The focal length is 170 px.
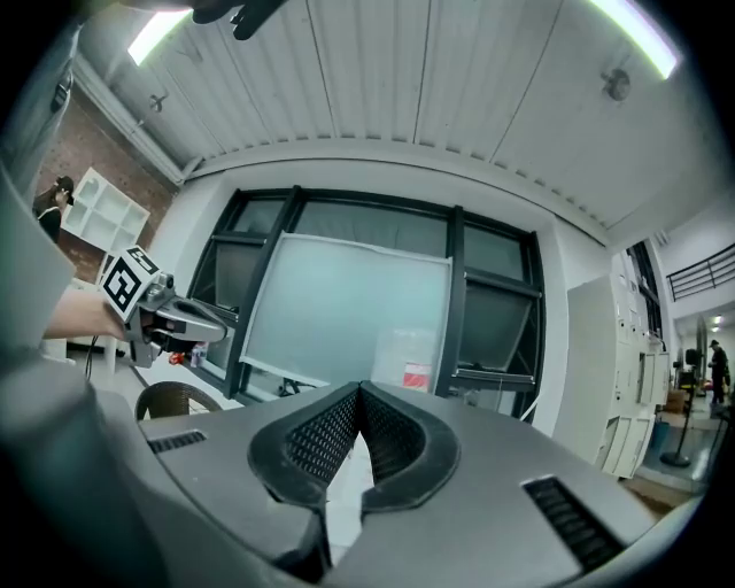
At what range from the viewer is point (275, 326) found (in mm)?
1325

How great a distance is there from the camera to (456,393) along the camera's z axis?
3.921ft

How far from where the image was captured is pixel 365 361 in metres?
1.245

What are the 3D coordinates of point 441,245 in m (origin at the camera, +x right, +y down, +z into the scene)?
(0.704, -0.459, 1.543)

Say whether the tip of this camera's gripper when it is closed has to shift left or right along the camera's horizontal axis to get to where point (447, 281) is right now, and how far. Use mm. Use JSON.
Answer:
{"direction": "right", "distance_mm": 668}

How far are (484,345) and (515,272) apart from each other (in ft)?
2.722

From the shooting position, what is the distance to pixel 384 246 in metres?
1.546

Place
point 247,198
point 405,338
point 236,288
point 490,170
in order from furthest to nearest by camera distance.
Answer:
point 247,198, point 236,288, point 490,170, point 405,338

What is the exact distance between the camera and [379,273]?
1.392 metres

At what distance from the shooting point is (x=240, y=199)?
5.540ft

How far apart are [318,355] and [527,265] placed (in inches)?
86.07

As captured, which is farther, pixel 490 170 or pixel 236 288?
pixel 236 288

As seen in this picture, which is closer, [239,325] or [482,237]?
[239,325]

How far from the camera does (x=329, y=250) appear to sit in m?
1.456

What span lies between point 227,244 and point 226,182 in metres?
0.760

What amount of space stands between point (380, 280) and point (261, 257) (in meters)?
1.060

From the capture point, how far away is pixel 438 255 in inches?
59.94

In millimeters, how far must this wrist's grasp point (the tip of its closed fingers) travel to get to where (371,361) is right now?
1223

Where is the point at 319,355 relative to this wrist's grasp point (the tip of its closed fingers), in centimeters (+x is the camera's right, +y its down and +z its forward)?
(-35.5, 42.1, 115.8)

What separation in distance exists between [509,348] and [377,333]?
125.8 centimetres

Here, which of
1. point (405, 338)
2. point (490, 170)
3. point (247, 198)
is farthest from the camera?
point (247, 198)

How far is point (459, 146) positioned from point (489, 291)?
1.292 metres

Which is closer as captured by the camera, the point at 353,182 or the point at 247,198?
the point at 353,182

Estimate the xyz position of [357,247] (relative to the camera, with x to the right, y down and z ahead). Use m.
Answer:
(-0.081, -0.394, 1.453)

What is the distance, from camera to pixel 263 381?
1.294 meters

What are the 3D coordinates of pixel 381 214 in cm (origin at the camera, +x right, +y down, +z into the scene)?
(14.4, -78.3, 162.2)

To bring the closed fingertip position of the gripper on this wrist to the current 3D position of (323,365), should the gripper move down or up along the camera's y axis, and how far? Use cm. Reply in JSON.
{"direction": "down", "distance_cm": 49.7}
